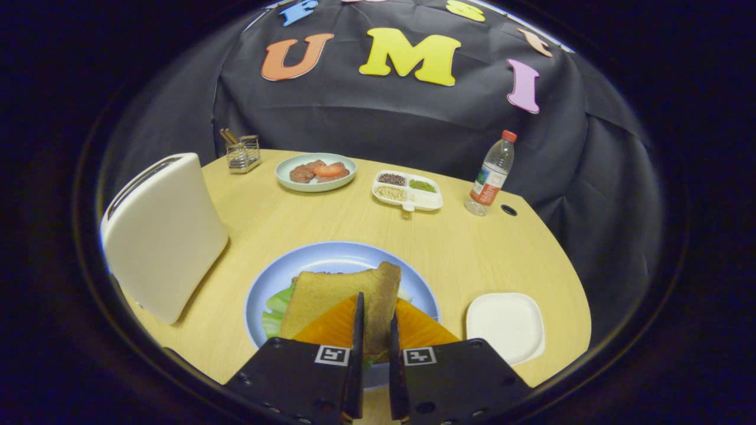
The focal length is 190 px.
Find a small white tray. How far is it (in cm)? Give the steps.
Location: (426, 201)
Edges: (373, 185), (442, 199)
Apparent size = sqrt((442 - 373)**2 + (199 - 185)**2) = 70 px
Physical size ~ 16.6 cm
Distance = focal length * physical size / apparent size = 190 * 16.6 / 70 = 45.1 cm
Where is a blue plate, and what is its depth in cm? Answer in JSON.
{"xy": [334, 257], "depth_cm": 23.3}
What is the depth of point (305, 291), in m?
0.147
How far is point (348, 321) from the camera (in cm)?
9.8
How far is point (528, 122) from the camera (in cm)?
51.1
